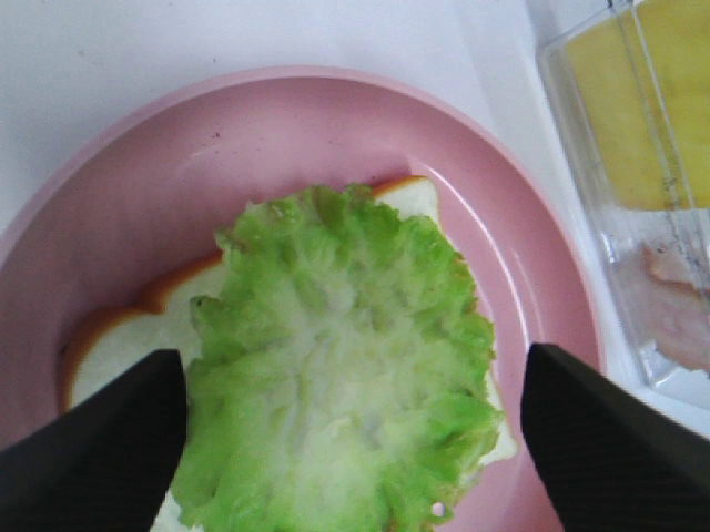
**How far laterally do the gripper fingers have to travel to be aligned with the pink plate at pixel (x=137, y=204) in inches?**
Left: 2.4 inches

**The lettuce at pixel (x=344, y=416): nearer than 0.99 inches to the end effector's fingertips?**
No

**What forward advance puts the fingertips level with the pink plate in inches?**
2.0 inches

